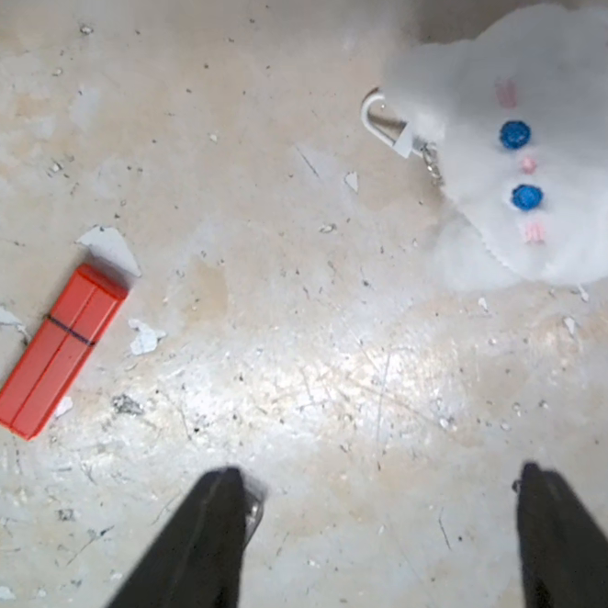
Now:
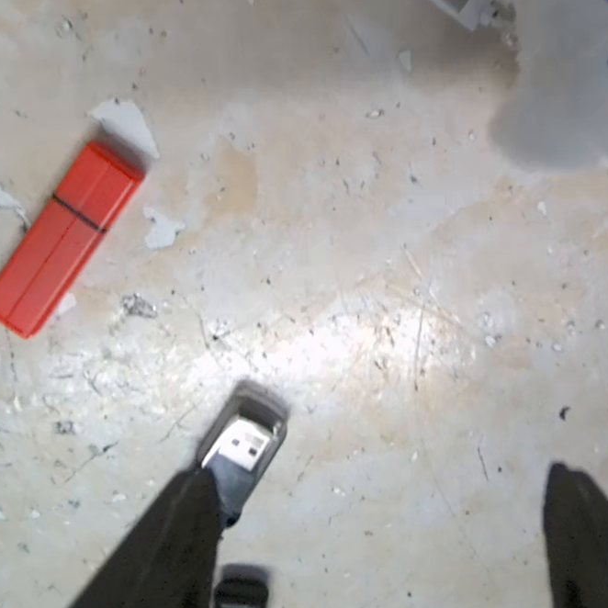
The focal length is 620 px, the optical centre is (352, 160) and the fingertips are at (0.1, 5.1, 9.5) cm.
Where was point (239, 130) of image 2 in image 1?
[209, 249]
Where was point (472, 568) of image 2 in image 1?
out of view
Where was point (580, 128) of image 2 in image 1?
[495, 253]
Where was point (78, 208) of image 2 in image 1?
[69, 325]
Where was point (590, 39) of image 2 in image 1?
[494, 181]
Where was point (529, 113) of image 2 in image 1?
[452, 241]
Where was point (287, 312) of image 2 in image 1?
[259, 405]
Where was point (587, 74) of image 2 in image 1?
[495, 210]
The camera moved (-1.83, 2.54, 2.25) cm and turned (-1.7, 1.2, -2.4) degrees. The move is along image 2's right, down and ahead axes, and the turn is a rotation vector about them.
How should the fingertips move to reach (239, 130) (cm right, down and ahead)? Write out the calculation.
Same point in image 1: (209, 249)
Lens distortion: small, but non-square pixels can throw off triangulation
Depth ≈ 16.9 cm
Right of the camera = (x - centre x) · depth / focal length = (239 - 352) · 16.9 / 620 = -3.1 cm
Down from the camera = (y - centre y) · depth / focal length = (130 - 160) · 16.9 / 620 = -0.8 cm
Offset = (right, down, depth) - fingertips = (-3.1, -0.8, 16.9) - (0.1, 5.1, 9.5) = (-3.2, -5.9, 7.4) cm
Would the fingertips close on that exact spot? no
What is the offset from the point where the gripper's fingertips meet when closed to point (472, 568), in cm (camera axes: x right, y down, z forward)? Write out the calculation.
Same point in image 1: out of view, so can't triangulate
Depth ≈ 20.3 cm
Right of the camera ≈ 3.9 cm
Down from the camera ≈ 12.5 cm
Offset = (right, down, depth) - fingertips = (3.9, 12.5, 20.3) - (0.1, 5.1, 9.5) = (3.8, 7.4, 10.8) cm
Would the fingertips close on that exact spot? no
